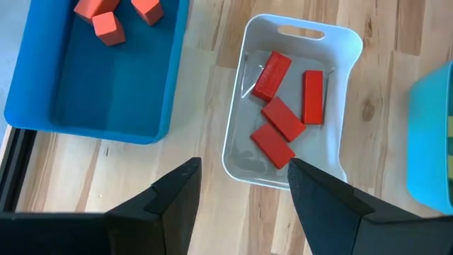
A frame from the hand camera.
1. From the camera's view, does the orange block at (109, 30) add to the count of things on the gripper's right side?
no
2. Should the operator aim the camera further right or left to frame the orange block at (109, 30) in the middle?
left
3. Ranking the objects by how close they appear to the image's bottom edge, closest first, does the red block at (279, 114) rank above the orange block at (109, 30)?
yes
